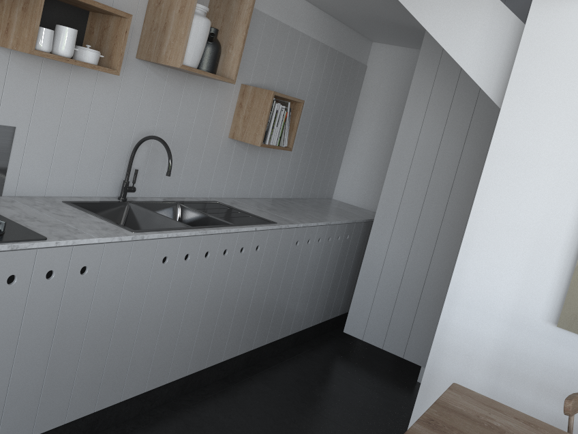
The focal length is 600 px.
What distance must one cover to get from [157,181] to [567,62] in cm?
209

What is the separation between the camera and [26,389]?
218cm

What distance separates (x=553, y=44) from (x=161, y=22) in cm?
176

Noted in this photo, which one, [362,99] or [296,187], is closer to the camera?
[296,187]

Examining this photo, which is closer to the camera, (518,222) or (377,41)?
(518,222)

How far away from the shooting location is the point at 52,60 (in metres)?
2.49

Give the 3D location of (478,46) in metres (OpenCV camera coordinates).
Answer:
(0.90, -0.82, 2.86)

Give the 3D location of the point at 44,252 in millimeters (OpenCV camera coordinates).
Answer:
(-837, 120, 2051)

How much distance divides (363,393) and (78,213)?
2.09 meters

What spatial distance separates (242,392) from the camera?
333 centimetres

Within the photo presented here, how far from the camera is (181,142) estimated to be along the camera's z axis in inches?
133

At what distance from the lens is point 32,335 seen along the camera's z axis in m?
2.12

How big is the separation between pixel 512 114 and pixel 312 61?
200cm

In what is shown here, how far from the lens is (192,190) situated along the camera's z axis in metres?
3.59

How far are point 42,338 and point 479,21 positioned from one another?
236cm

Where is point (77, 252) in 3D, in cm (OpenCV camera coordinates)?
(-77, 13, 218)

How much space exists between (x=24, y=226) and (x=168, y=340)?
0.96 metres

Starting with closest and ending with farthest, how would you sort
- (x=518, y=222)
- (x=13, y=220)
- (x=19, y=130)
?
1. (x=13, y=220)
2. (x=19, y=130)
3. (x=518, y=222)

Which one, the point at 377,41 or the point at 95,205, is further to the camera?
the point at 377,41

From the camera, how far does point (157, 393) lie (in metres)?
2.91

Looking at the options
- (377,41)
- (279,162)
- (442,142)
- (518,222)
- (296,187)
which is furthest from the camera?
(377,41)

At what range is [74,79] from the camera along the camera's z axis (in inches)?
103

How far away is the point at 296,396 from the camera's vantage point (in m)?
3.45
